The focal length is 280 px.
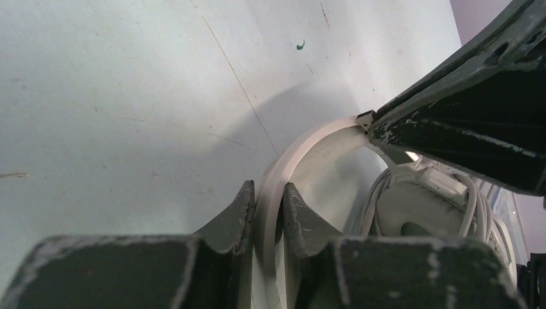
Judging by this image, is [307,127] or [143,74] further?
[307,127]

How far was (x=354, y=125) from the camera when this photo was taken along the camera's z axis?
16.5 centimetres

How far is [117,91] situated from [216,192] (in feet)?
0.241

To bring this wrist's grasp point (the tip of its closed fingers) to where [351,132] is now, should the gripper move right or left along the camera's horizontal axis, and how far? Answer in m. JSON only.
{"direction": "right", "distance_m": 0.049}

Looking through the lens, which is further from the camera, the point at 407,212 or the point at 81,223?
the point at 407,212

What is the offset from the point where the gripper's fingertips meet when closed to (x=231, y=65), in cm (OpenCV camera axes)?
(-2.5, -7.5, 2.6)

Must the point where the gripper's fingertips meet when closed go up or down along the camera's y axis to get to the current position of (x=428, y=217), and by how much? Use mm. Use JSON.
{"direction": "down", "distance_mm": 24}

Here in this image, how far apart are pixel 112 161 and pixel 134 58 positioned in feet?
0.175

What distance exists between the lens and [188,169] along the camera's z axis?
15.2 cm

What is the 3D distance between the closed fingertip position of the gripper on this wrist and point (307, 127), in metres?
0.078

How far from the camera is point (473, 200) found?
0.159m

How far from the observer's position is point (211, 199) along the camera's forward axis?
159mm

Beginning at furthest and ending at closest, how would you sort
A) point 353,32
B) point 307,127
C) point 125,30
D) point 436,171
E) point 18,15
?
1. point 353,32
2. point 307,127
3. point 436,171
4. point 125,30
5. point 18,15

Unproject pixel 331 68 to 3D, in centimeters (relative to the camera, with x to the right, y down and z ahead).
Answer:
(4.8, -7.4, 23.5)

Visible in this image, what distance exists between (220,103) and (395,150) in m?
0.113

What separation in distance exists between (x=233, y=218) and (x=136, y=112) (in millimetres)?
82

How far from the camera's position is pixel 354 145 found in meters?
0.178

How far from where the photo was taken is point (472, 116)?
0.118 metres

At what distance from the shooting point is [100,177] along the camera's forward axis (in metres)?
0.127

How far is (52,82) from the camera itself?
0.119 metres

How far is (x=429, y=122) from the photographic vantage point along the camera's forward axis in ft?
0.440

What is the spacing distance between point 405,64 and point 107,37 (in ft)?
0.984

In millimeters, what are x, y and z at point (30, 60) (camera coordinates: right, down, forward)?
(-103, -40, 115)

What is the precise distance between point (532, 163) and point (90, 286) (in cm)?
14.7

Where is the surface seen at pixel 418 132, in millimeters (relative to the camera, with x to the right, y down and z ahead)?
(74, -12, 141)

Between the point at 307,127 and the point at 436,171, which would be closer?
the point at 436,171

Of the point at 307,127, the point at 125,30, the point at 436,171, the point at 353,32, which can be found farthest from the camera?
the point at 353,32
